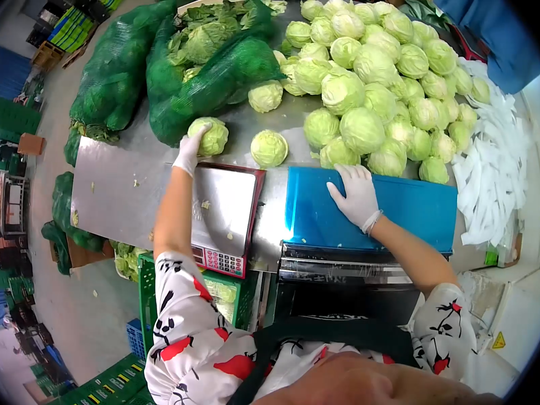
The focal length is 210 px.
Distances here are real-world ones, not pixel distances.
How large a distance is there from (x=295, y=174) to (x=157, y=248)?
0.33 metres

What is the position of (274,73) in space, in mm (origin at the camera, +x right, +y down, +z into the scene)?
(19, -355, 494)

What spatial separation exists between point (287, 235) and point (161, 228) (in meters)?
0.38

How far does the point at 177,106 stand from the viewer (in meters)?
0.49

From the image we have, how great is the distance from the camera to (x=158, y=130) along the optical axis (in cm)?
53.9

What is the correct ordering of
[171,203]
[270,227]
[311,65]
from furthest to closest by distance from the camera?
1. [270,227]
2. [311,65]
3. [171,203]

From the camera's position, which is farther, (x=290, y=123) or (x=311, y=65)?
(x=290, y=123)

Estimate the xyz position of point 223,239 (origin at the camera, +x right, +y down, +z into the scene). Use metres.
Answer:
(-0.123, 0.098, 0.536)

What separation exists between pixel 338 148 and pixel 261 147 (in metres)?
0.20

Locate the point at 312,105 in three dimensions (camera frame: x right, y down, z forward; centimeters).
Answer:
(14.9, -32.9, 64.6)

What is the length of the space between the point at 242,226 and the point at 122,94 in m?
0.74

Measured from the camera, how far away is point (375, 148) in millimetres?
408

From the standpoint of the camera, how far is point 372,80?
1.405 feet

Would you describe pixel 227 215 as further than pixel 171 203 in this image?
Yes

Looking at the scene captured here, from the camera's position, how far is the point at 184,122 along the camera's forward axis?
0.52 m

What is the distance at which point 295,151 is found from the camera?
634 millimetres

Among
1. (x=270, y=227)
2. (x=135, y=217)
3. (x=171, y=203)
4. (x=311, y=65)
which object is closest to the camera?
(x=171, y=203)

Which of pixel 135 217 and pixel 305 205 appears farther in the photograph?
pixel 135 217

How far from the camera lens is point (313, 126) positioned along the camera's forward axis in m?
0.52

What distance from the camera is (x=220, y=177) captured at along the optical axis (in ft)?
1.76

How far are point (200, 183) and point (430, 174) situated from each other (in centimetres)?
67.7

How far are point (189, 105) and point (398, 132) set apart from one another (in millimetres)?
569

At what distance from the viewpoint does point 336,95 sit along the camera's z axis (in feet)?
1.33
